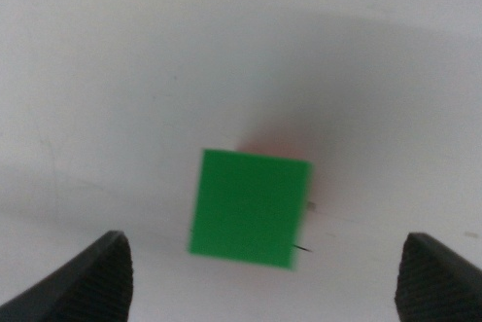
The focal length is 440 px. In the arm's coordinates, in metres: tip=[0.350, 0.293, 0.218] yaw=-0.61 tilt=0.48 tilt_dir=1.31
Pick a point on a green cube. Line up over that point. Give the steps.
Green cube: at (250, 205)
Where the gripper would land: (289, 231)
Gap right in the picture ≈ -0.018 m
Gap up in the picture ≈ 0.012 m
Picture right, in the arm's axes = (cos(yaw), sin(yaw)) = (cos(-0.61), sin(-0.61)) = (0.820, -0.573)
Picture up, in the arm's axes = (-sin(yaw), cos(yaw)) = (0.573, 0.820)
Move = gap right × picture right + gap up × picture up = -0.018 × (0.820, -0.573) + 0.012 × (0.573, 0.820) = (-0.008, 0.020) m
Target = tip + move = (0.350, 0.293) + (-0.008, 0.020) = (0.342, 0.313) m
Length of the move = √((-0.008)² + 0.020²) = 0.022 m
Lined up already (within 0.02 m)? 0.022 ≥ 0.02, so no
